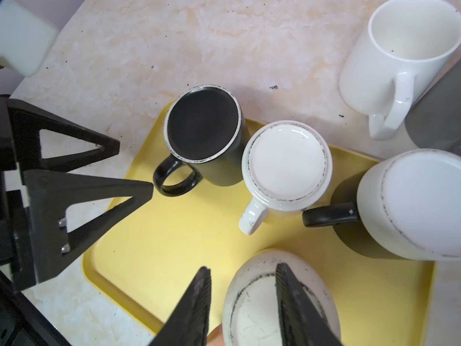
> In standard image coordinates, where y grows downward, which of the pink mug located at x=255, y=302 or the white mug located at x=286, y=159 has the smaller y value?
the white mug
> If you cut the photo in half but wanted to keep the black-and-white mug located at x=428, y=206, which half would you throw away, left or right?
left
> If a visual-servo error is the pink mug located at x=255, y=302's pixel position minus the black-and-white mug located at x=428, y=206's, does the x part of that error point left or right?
left
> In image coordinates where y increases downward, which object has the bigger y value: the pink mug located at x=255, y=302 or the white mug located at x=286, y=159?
the pink mug
